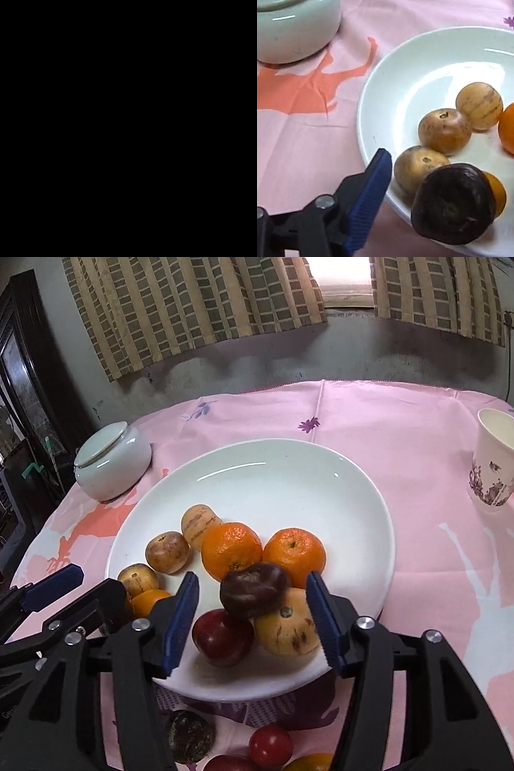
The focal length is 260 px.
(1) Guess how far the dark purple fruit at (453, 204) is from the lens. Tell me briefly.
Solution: Its depth is about 4.9 in.
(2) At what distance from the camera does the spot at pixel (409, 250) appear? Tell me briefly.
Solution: Around 6.6 in.
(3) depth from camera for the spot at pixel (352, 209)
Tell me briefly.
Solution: The camera is 3.1 in from the spot at pixel (352, 209).
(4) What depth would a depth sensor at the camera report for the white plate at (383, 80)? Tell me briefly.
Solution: Somewhere near 9.1 in.
